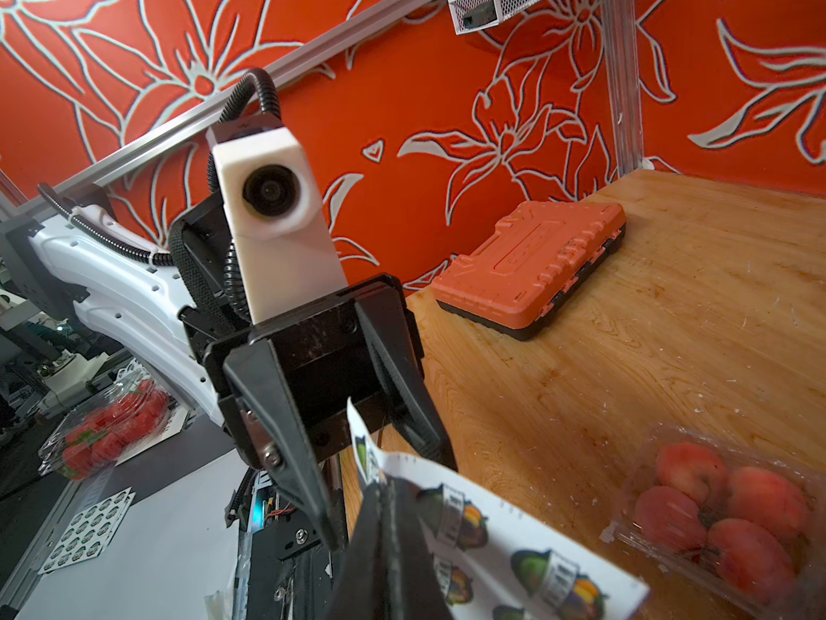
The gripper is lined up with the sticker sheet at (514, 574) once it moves 33 millimeters right and 15 millimeters down.
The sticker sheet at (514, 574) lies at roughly 94 millimeters from the camera.
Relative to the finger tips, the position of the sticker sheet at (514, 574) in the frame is lower.
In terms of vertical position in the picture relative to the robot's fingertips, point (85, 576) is further down.
